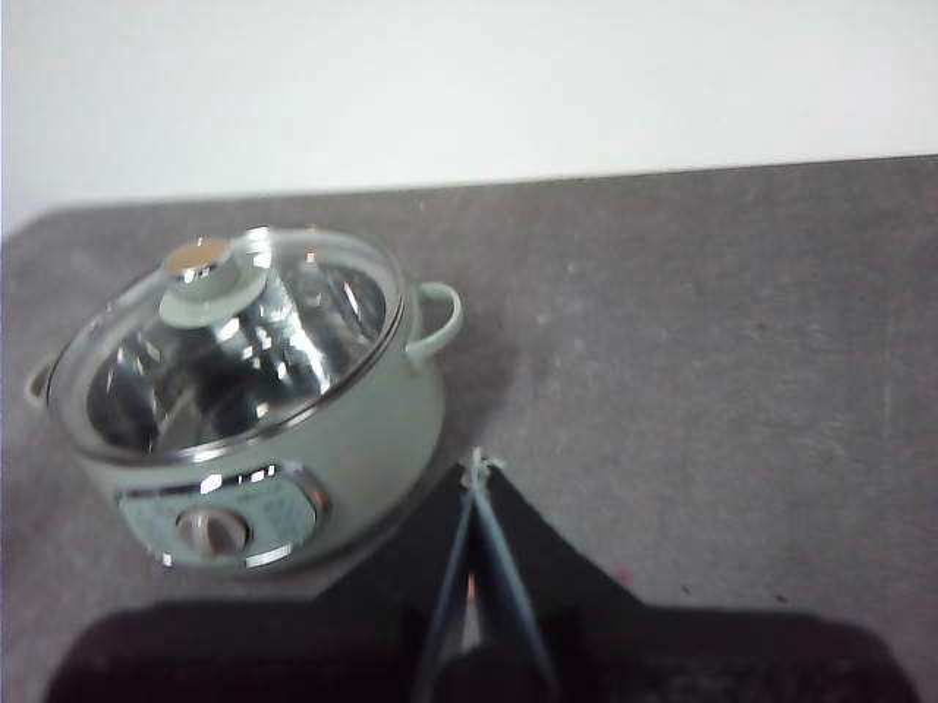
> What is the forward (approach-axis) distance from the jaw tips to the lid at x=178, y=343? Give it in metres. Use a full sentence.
The approach depth from the fingertips to the lid at x=178, y=343 is about 0.353m.
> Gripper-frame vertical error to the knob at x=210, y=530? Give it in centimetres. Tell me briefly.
Move the gripper 15.8cm down.
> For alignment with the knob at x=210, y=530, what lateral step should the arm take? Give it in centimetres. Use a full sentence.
Seen from the wrist camera, the knob at x=210, y=530 is offset from the fingertips by 15.1cm to the left.
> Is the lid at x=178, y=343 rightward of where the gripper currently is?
No.
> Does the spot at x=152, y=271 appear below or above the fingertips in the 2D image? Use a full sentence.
In the 2D image, the spot at x=152, y=271 is above the fingertips.
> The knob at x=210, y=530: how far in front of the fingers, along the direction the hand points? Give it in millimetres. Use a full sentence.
Ignoring sideways offset, the knob at x=210, y=530 is ahead of the fingertips along the approach axis by 196mm.
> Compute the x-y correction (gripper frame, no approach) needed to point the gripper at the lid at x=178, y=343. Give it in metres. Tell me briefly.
You'd move 0.227m to the left and 0.104m down.
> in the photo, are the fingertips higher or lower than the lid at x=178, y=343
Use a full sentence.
The fingertips are lower in the photo.
